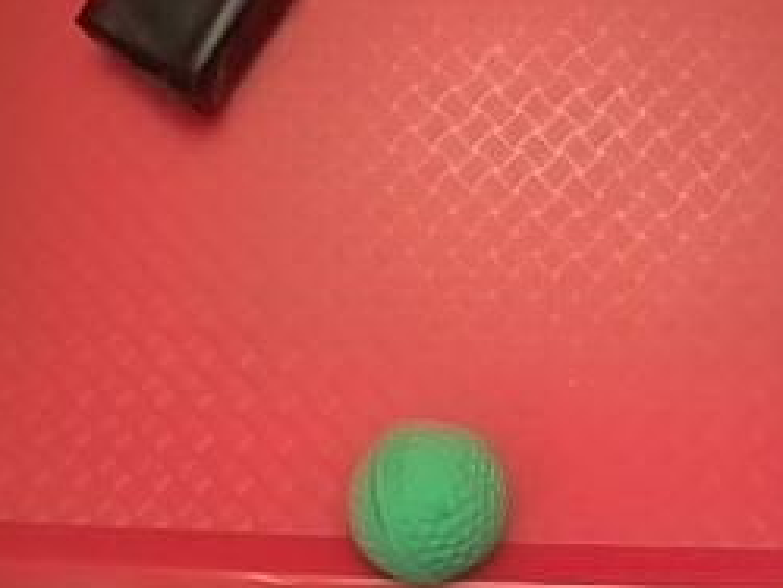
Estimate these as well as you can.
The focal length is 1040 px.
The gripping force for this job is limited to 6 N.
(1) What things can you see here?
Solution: I can see a green dimpled ball, a red surface with a woven pattern, and part of a black object.
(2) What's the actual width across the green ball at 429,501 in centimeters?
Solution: 4.0 cm
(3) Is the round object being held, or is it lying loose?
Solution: It is lying loose, with nothing holding it.
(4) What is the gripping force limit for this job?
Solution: 6 N
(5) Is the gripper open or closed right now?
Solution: I can't tell, because only one black piece that may be part of a gripper is in view.
